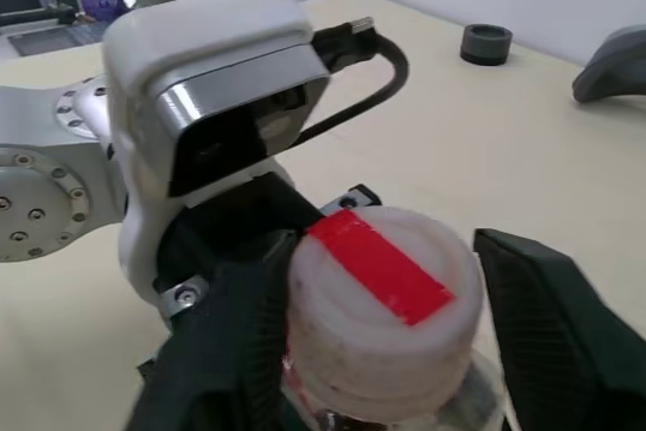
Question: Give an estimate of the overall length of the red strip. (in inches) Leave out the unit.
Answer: 1.2

